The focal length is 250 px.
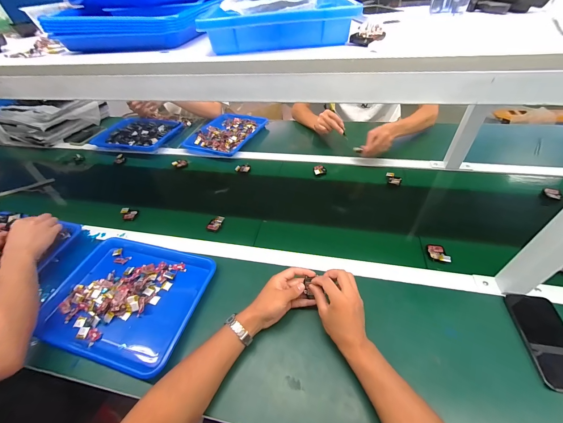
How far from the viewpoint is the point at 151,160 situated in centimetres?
100.8

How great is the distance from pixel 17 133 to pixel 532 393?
1804 mm

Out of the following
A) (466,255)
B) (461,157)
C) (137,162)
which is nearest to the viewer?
(466,255)

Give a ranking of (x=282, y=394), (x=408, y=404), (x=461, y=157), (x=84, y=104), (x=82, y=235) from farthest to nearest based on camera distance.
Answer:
(x=84, y=104) > (x=461, y=157) > (x=82, y=235) > (x=282, y=394) > (x=408, y=404)

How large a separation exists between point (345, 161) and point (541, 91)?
22.37 inches

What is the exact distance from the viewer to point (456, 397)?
399 millimetres

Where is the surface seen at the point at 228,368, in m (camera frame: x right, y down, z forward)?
(-0.090, 0.264, 0.418)

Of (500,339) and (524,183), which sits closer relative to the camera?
(500,339)

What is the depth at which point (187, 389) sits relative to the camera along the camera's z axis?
0.376m

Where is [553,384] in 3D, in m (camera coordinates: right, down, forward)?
(0.423, 0.269, 0.388)

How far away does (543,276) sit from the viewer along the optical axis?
17.17 inches

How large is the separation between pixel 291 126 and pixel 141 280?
2.711 feet

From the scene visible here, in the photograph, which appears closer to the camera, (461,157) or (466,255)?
(466,255)

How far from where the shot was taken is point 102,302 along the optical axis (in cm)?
51.9

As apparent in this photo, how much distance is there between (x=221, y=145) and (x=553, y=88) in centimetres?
85.1

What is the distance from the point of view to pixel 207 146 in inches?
37.58

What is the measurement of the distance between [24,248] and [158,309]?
0.323 meters

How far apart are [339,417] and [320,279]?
20.7 cm

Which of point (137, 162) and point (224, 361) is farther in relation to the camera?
point (137, 162)

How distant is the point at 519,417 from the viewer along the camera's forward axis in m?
0.366

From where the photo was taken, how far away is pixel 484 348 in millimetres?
419

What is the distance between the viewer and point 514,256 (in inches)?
18.61

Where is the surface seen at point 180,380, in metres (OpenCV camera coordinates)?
(-0.156, 0.259, 0.381)
